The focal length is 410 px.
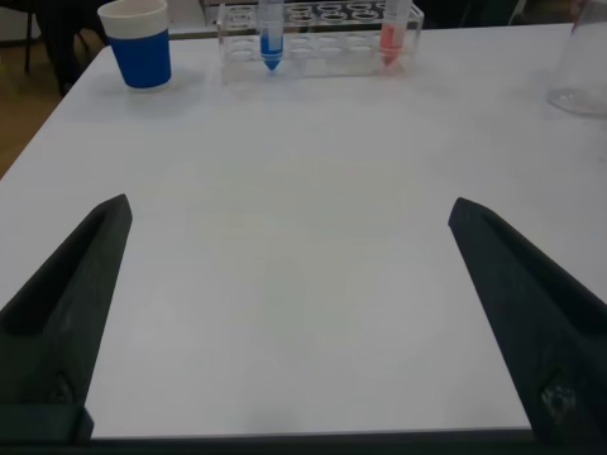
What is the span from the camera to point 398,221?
0.327 metres

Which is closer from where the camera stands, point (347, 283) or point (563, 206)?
point (347, 283)

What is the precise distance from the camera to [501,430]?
0.215 metres

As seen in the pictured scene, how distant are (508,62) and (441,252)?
15.19 inches

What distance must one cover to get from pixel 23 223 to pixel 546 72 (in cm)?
60.6

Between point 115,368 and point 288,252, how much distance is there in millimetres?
137

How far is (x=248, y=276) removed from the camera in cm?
28.0

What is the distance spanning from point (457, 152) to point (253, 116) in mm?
209

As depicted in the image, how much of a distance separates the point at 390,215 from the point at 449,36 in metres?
0.433

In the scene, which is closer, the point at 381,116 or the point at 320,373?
the point at 320,373

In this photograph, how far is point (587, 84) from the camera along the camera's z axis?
0.432 metres

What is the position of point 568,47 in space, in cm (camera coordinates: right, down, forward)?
(26.3, -18.1, 43.6)

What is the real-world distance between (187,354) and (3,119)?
2.232m

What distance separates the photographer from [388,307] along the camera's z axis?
26.7cm

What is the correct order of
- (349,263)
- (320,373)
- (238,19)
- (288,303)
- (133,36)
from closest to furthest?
1. (320,373)
2. (288,303)
3. (349,263)
4. (133,36)
5. (238,19)

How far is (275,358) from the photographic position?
0.777 ft

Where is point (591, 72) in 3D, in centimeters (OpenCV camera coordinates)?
(27.7, -15.0, 42.5)

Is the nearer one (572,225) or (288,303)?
(288,303)

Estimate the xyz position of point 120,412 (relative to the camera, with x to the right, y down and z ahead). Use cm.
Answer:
(-9.7, 9.9, 20.8)

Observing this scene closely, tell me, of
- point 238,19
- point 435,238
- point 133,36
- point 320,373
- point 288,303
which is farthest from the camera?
point 238,19

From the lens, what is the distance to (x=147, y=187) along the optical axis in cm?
34.8

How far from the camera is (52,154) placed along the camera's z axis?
0.383 metres

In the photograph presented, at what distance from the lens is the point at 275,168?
0.374m
